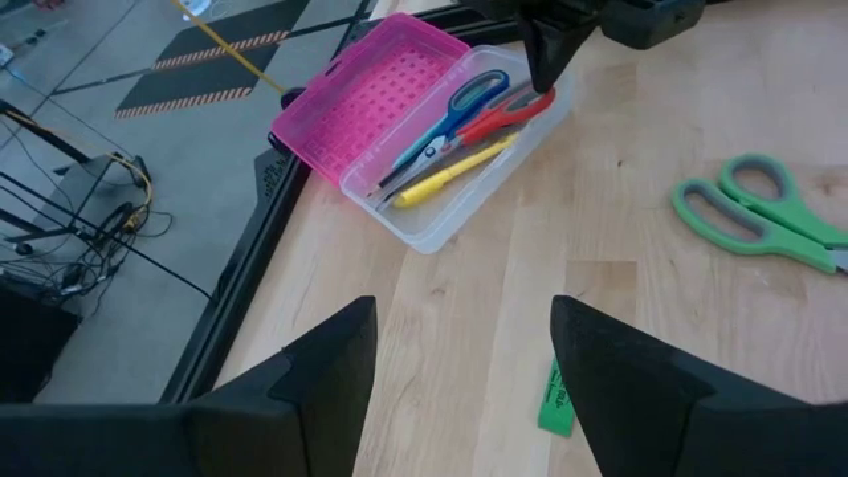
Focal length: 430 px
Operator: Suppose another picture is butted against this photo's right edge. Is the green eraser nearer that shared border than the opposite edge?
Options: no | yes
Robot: yes
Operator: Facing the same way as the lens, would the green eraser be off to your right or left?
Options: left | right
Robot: right
